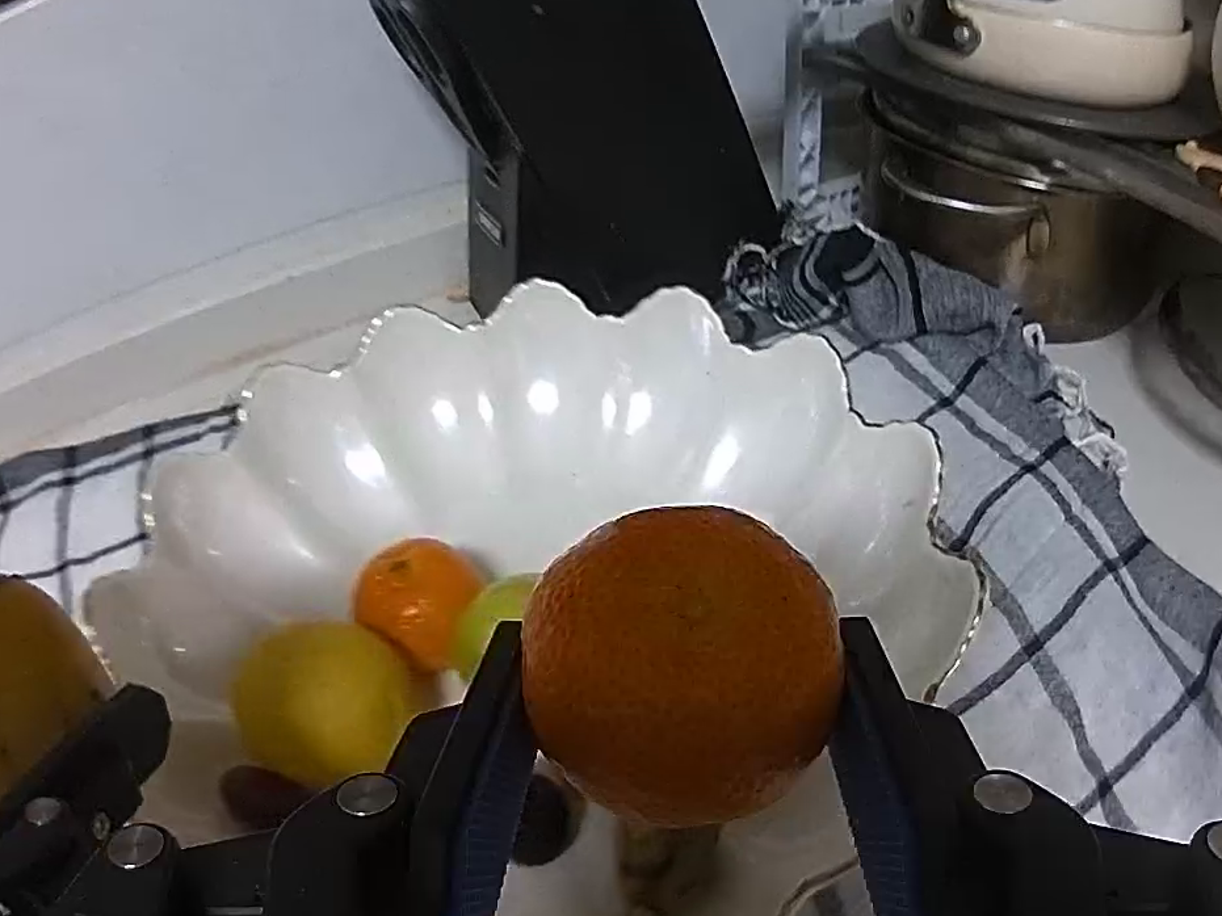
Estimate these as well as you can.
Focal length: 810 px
the orange at (680, 641) measured width (inches) = 1.6
depth reading for the white scalloped bowl (inches) = 13.4
estimated 3D distance, the orange at (680, 641) to the white scalloped bowl at (512, 433) (inches) = 10.1
the orange at (680, 641) distance to camera (inches) = 3.8
